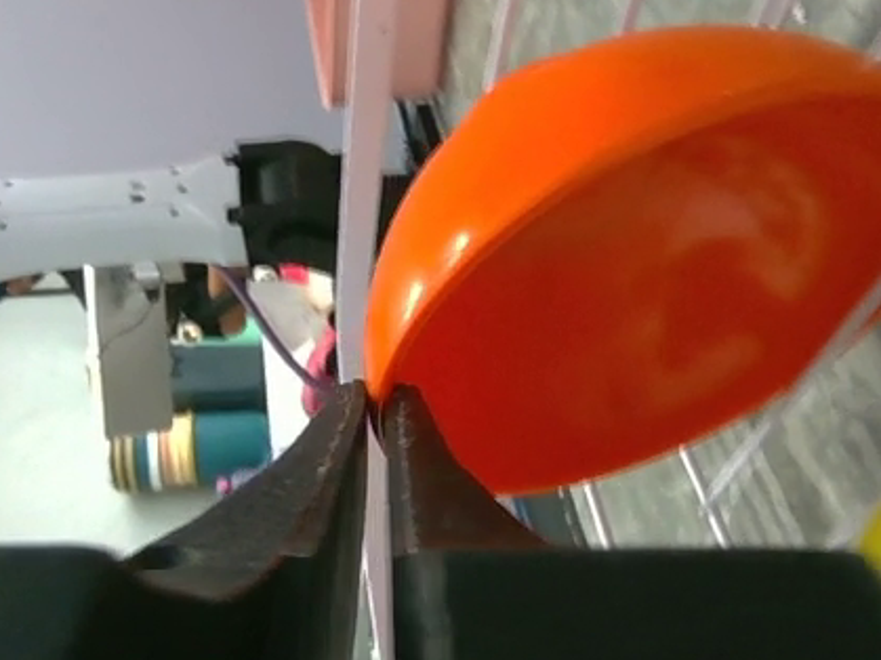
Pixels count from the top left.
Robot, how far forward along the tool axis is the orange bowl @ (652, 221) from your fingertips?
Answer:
Roughly 1.7 in.
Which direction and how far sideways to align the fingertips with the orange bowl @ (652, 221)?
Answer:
2.2 in to the right.
